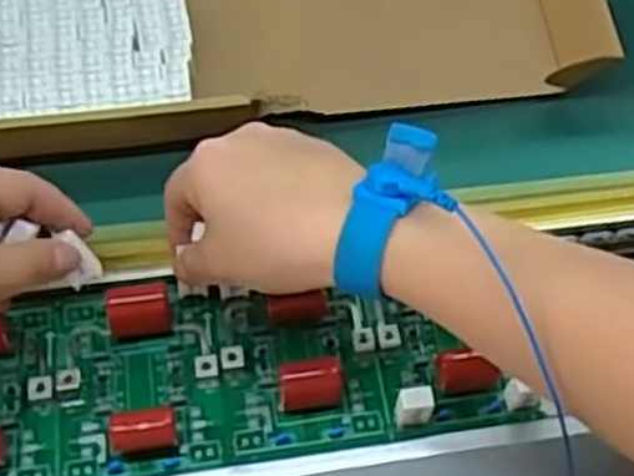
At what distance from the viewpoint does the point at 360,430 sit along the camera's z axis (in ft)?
1.397

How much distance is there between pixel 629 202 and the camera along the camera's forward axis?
0.481 m

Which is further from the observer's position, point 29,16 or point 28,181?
point 29,16

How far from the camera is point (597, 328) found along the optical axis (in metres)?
0.321

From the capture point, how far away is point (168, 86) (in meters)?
0.477

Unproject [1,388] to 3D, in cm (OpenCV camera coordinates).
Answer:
(-14.2, 6.7, 43.0)

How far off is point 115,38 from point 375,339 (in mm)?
206

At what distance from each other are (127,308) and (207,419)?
62 mm

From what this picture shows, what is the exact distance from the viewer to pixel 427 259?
1.103 ft

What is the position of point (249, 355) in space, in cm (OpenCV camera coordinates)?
(-3.1, 5.5, 44.0)

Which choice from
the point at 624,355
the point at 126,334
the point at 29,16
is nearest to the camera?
the point at 624,355

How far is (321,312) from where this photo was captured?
17.63 inches

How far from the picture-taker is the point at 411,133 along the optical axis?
35.4 centimetres

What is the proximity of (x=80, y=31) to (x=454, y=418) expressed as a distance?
271mm

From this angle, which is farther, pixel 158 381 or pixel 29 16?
pixel 29 16

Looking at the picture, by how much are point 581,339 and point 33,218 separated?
233 millimetres

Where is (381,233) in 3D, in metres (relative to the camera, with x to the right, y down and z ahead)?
(0.024, -0.002, 0.346)

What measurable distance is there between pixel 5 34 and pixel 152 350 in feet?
0.596

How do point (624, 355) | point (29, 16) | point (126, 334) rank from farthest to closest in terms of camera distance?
point (29, 16) > point (126, 334) > point (624, 355)

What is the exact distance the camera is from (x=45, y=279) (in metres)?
0.395

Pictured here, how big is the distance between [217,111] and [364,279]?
0.152 metres

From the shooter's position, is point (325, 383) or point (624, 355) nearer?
point (624, 355)

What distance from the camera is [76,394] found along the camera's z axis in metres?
0.427
